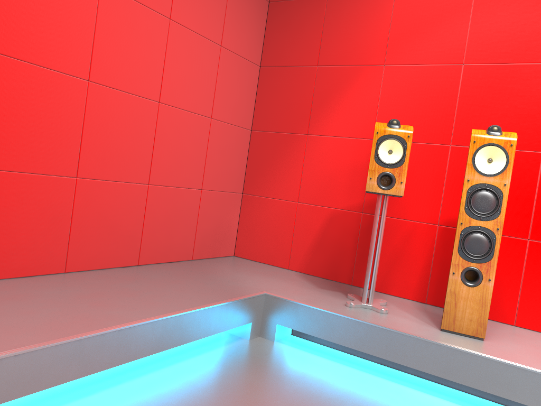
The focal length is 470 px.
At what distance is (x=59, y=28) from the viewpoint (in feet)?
7.30

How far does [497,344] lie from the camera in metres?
2.25

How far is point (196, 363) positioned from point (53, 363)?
75 centimetres

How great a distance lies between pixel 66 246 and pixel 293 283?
1.36m

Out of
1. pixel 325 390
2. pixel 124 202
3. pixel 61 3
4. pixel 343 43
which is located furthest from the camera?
pixel 343 43

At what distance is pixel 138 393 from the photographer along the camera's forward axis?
70.5 inches

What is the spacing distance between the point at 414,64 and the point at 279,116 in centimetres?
103

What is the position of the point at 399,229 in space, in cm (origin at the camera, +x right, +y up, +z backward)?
(84, -17, -304)

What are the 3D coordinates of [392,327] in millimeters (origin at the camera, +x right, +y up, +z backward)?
(598, -608, -2289)

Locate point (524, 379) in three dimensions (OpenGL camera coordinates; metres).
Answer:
(1.06, -0.74, -1.95)

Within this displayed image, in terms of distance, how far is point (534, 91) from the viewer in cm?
267

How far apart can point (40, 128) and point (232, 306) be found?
1.27 metres

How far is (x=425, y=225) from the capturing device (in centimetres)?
296

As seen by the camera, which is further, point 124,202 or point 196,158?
point 196,158

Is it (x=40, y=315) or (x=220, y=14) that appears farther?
(x=220, y=14)

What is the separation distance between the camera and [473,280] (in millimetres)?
2363

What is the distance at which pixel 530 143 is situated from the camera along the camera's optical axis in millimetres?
2671

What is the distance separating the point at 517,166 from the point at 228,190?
193cm

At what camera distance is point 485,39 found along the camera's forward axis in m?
2.81

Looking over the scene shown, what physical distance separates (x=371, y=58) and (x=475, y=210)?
1.38m

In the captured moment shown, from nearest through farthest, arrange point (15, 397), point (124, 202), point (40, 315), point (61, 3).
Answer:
point (15, 397), point (40, 315), point (61, 3), point (124, 202)

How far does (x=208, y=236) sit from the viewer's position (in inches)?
134

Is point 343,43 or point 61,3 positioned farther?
point 343,43
